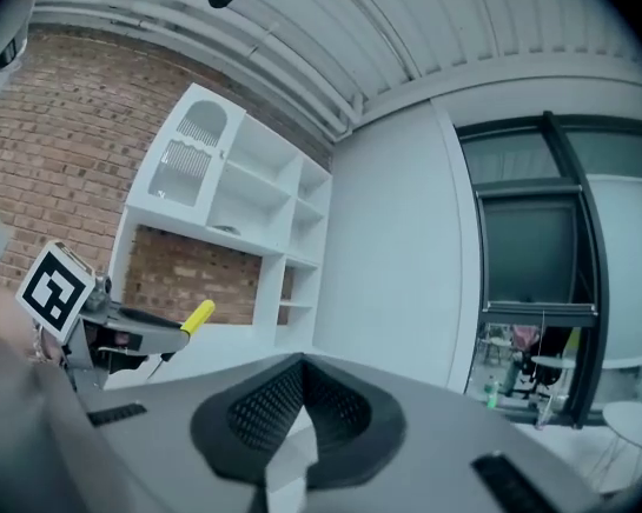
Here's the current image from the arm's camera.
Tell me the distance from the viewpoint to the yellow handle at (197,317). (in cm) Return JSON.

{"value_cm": 19.5}

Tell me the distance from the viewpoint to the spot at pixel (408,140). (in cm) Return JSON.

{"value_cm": 118.7}

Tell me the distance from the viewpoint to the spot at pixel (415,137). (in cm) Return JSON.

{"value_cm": 115.1}

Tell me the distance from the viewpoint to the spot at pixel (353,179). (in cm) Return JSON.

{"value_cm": 145.1}

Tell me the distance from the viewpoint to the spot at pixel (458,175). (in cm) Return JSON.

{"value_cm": 90.3}

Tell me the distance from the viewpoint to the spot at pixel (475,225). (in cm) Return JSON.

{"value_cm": 80.5}

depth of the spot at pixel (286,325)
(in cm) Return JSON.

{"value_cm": 112.9}

